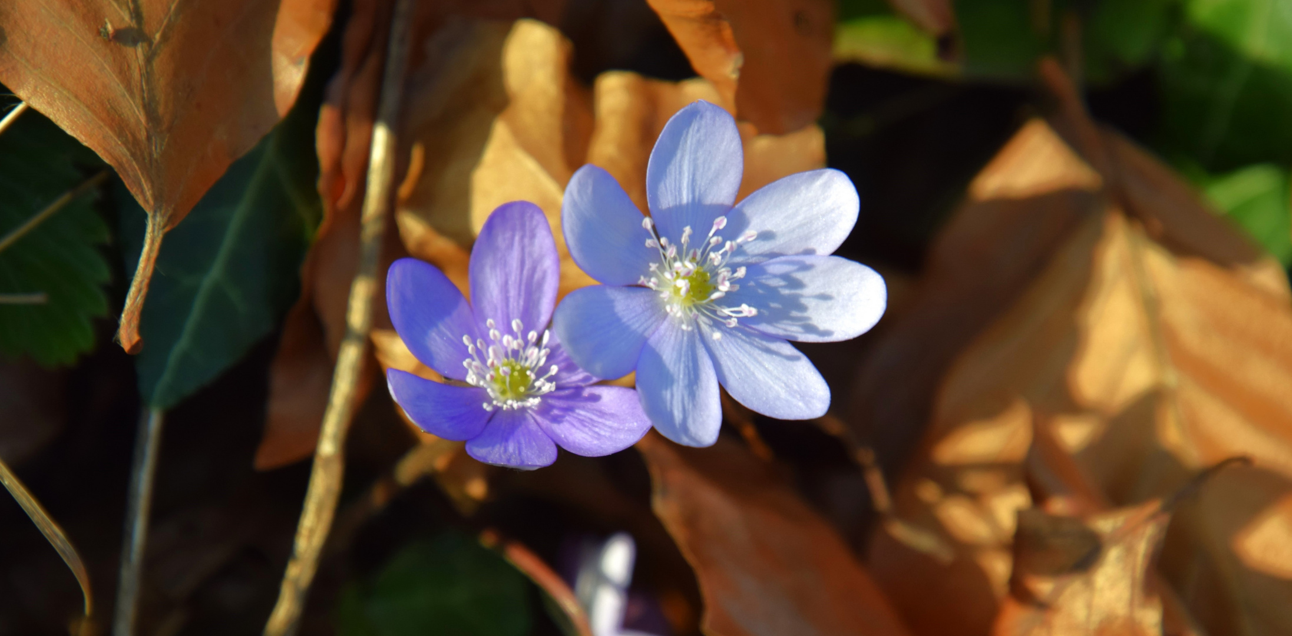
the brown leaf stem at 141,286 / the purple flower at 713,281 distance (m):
0.044
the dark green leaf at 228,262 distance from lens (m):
0.095
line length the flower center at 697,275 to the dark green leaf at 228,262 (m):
0.041
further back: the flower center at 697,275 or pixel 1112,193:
pixel 1112,193
